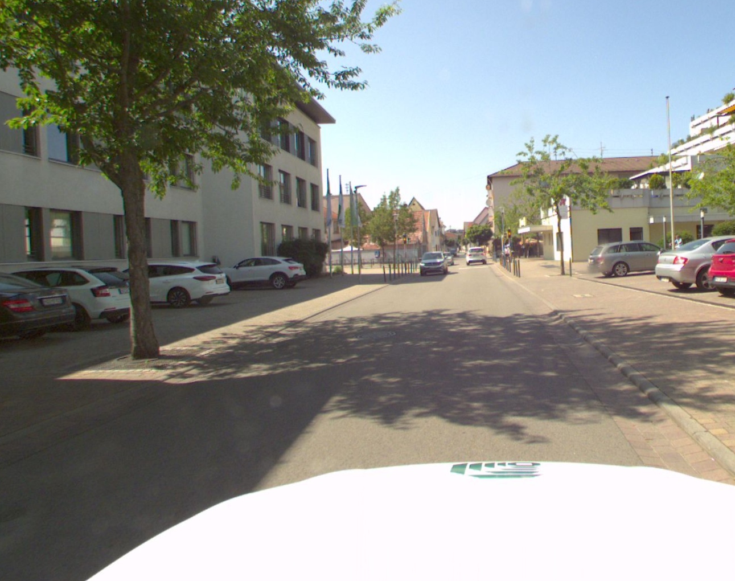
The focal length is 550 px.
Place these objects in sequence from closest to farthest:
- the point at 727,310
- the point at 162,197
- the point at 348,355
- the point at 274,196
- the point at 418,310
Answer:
1. the point at 348,355
2. the point at 727,310
3. the point at 418,310
4. the point at 162,197
5. the point at 274,196

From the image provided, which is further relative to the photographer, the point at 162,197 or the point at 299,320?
the point at 162,197

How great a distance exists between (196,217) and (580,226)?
25683 millimetres

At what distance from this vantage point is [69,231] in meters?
21.9

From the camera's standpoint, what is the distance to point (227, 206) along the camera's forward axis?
30267 millimetres

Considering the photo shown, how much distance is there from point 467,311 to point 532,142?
17.2 m

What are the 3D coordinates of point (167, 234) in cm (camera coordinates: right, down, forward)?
(-859, -259, 2736)

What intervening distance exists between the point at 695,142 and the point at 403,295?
42833 millimetres

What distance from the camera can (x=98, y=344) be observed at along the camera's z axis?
11.4 metres

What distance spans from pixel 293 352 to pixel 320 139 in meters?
36.5

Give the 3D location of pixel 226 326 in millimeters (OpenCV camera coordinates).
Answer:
(-2833, 721, 12913)

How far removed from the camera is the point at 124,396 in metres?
7.26

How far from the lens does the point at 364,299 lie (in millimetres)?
18205

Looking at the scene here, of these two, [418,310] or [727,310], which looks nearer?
[727,310]

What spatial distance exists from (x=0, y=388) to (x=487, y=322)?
7.30 metres

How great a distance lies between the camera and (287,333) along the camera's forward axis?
11684 millimetres

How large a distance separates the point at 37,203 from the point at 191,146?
12068 mm

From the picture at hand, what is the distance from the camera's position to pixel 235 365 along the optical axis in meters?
8.41

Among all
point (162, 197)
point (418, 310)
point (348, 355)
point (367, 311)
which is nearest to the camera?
point (348, 355)

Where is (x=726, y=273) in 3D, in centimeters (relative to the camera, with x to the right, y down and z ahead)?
(817, -34, 1116)

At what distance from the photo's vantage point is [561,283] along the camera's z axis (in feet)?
64.0

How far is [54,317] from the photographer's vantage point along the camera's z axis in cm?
1233
